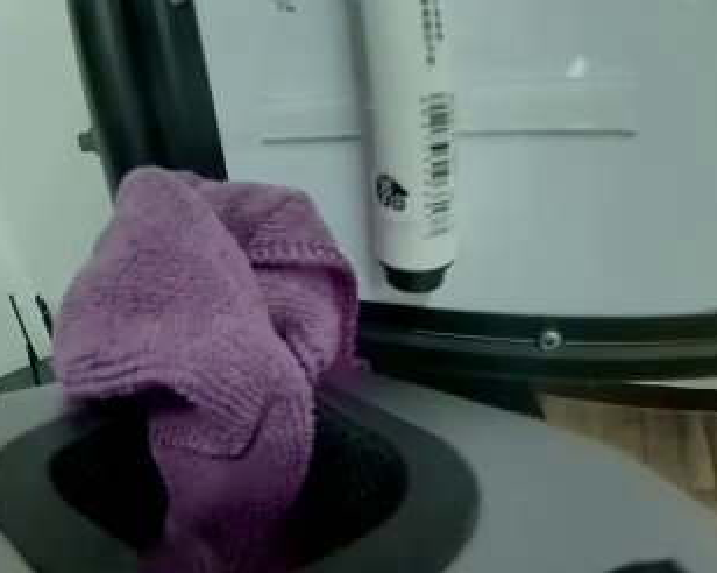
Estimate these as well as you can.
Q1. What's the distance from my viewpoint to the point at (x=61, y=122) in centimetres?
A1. 51.1

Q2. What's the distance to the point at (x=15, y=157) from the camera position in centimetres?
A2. 45.2

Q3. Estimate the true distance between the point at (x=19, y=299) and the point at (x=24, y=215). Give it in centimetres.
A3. 19.8

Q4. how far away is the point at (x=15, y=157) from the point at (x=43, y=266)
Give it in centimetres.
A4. 26.3

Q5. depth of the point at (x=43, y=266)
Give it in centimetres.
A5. 58.2

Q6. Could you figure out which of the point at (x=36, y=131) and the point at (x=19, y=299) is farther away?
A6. point at (x=19, y=299)

